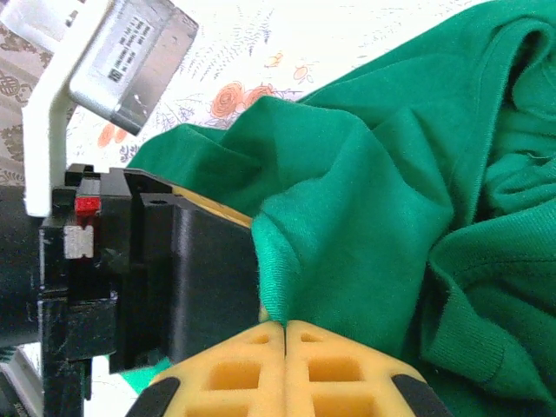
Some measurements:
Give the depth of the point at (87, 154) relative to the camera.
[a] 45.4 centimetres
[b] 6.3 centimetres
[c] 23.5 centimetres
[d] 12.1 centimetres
[a] 45.4 centimetres
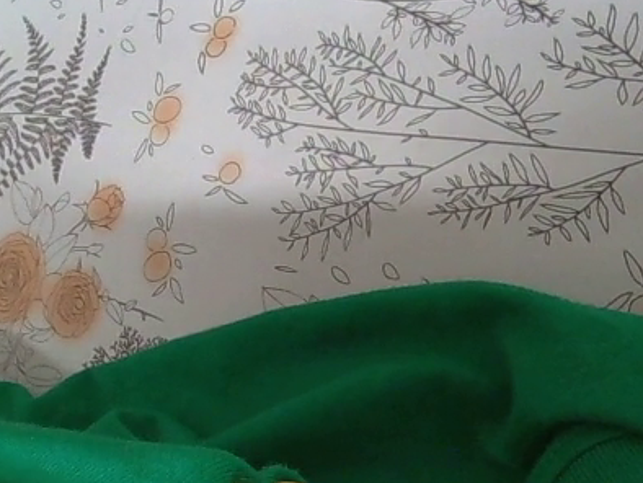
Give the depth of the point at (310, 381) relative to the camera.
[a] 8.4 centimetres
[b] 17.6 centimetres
[b] 17.6 centimetres
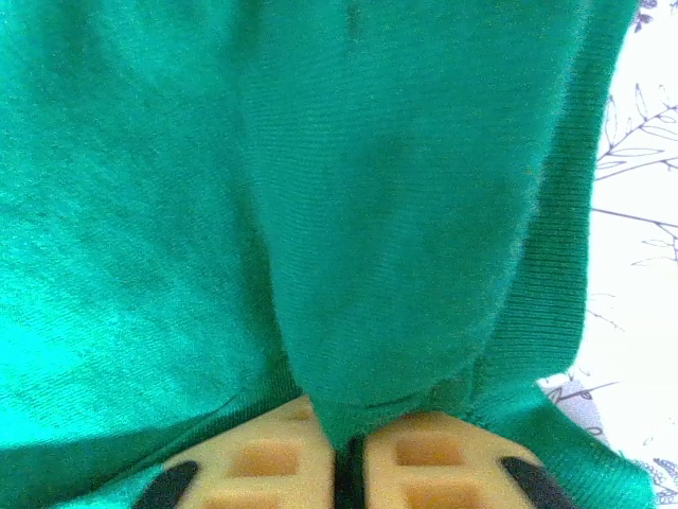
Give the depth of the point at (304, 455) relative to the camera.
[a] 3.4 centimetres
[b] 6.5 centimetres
[b] 6.5 centimetres
